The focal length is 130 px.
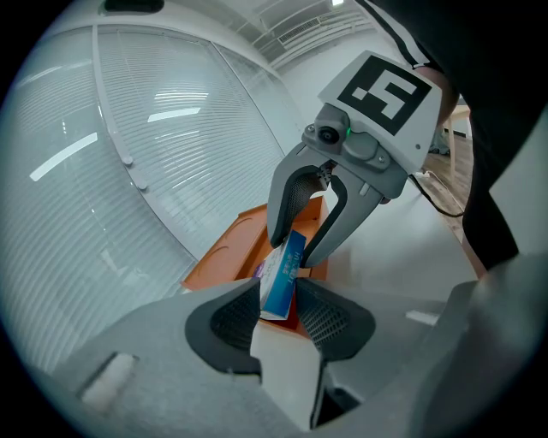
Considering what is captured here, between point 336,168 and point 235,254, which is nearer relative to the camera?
point 336,168

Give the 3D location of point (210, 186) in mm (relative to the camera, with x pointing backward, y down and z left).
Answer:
(-522, -132, 287)

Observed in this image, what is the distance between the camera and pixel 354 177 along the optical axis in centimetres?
9.9

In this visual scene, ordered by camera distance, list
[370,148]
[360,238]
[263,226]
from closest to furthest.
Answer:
[370,148], [360,238], [263,226]

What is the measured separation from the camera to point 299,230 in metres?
0.280

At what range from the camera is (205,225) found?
1.571 ft

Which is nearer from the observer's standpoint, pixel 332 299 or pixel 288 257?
pixel 332 299

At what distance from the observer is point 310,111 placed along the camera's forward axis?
228.9 centimetres

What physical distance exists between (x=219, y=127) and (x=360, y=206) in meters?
0.805

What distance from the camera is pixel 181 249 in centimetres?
39.9

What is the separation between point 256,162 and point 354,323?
88.9 centimetres

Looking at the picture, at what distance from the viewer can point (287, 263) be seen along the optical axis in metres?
0.108

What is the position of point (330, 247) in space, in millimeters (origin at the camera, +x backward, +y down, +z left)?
(-106, 27, -47)

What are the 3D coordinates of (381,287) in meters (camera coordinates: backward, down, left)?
(-0.126, 0.091, -0.136)

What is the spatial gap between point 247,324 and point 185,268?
1.504 ft

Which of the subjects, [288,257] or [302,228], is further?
[302,228]

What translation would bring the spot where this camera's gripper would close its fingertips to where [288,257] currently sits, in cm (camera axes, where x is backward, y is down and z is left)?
(-0.1, -1.7, -0.3)

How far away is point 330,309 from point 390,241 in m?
0.182

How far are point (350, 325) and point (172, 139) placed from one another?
2.238ft

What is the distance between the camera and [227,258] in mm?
226

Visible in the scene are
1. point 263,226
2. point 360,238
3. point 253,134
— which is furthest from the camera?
point 253,134

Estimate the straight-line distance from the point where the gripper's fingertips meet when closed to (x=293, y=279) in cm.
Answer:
1.0

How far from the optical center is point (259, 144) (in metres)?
0.871

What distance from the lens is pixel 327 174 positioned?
12.9cm

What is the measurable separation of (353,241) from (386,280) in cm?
8.4

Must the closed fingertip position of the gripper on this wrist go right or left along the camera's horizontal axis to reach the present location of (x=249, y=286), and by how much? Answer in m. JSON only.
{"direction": "left", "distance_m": 0.026}

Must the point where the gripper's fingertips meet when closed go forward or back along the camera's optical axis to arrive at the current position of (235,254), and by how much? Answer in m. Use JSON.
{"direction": "forward", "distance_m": 0.116}
